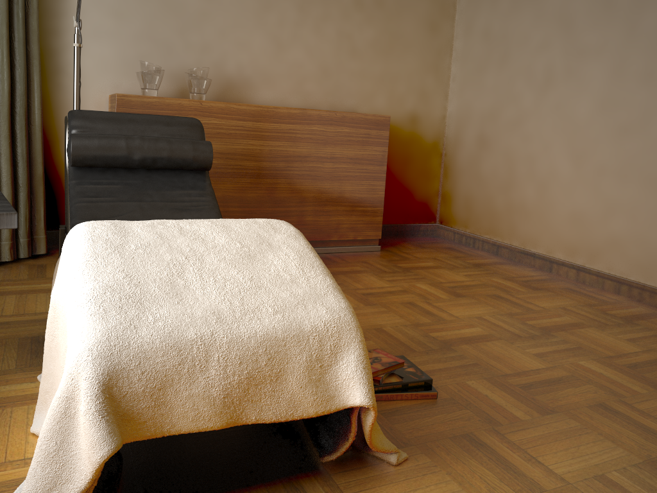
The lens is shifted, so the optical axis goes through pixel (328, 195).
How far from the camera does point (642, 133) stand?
2956 millimetres

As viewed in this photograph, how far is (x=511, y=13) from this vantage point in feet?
12.5

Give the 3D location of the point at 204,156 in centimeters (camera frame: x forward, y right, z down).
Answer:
(241, -53, -17)

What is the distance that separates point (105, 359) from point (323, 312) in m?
0.47

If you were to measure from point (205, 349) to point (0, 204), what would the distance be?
855mm

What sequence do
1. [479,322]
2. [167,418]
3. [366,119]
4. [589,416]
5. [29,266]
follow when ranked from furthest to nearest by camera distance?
[366,119] > [29,266] > [479,322] > [589,416] > [167,418]

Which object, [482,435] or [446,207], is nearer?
[482,435]

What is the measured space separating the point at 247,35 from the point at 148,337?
9.37 ft

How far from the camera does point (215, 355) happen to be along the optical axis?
3.71 feet

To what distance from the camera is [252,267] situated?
4.50 feet

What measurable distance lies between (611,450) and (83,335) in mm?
1335

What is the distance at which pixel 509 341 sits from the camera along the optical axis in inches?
88.1

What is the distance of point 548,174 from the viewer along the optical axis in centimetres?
351

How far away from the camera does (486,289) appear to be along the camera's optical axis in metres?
2.99

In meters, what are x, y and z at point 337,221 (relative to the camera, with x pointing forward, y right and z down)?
(3.60, 0.06, 0.17)

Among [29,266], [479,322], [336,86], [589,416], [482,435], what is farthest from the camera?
[336,86]

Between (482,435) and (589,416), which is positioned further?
(589,416)

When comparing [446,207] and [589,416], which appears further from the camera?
[446,207]

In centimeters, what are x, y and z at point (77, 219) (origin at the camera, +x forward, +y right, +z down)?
(205, -90, 9)

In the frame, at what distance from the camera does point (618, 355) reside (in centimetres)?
216

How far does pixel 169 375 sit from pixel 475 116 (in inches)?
136

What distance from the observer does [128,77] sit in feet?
11.0

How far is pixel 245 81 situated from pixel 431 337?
84.8 inches
